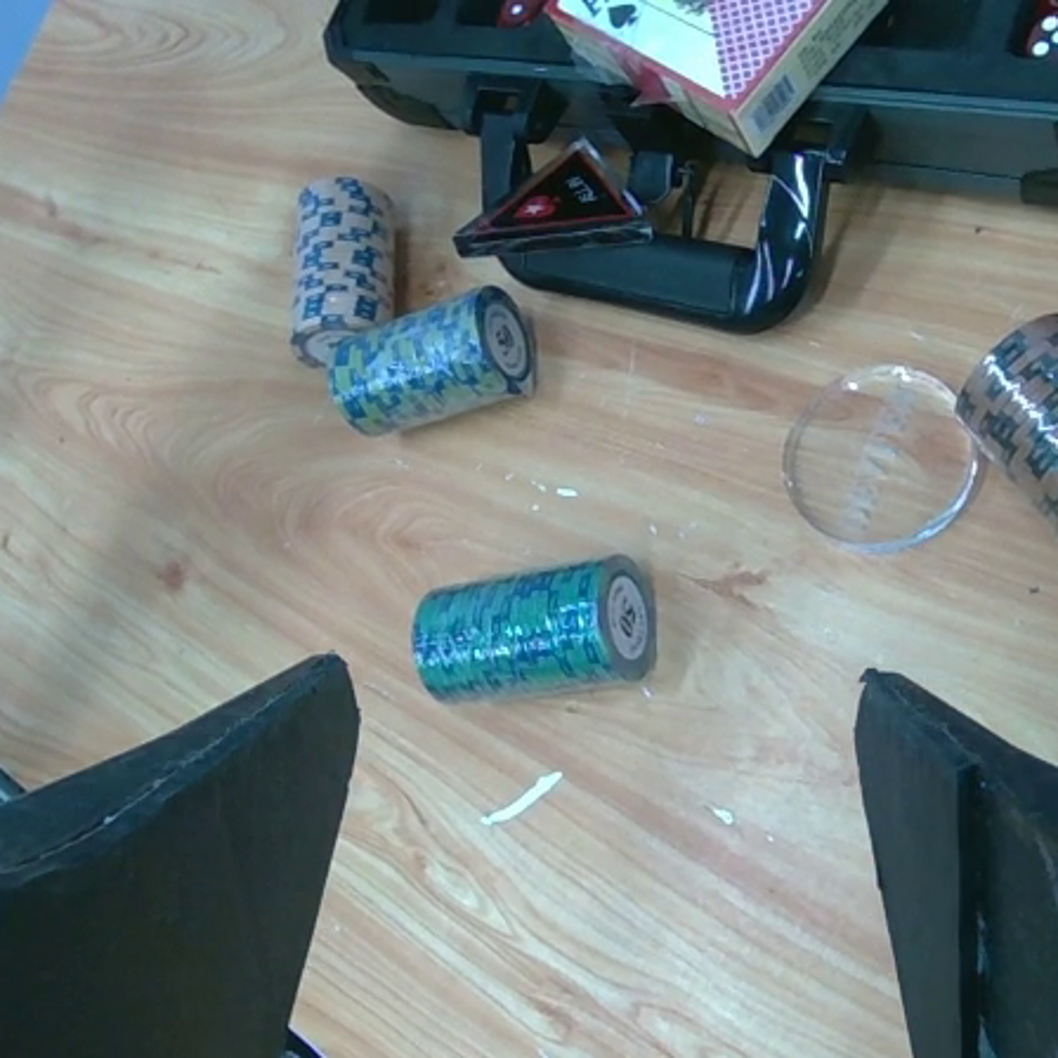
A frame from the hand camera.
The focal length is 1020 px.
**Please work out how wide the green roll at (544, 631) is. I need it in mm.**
37 mm.

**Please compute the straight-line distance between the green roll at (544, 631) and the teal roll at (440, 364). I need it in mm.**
111 mm.

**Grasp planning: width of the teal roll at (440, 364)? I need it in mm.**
37 mm.

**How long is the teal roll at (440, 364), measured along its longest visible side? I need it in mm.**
75 mm.

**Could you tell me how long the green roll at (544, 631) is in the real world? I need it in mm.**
76 mm.

